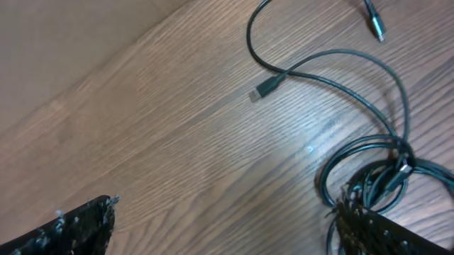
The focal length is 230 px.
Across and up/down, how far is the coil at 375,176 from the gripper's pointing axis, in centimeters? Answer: right by 15.7 cm / down by 8.1 cm
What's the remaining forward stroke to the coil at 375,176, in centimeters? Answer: around 12.4 cm
